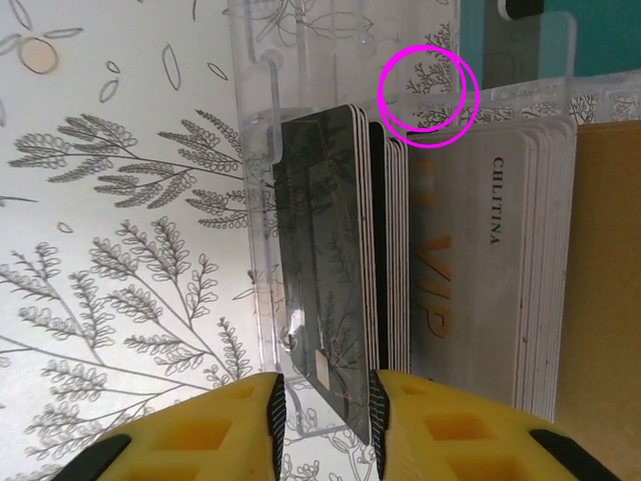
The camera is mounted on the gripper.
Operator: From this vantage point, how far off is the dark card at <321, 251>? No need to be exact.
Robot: approximately 11 cm
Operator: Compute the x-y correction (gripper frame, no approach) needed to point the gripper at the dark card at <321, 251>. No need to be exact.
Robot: 0 cm left / 2 cm up
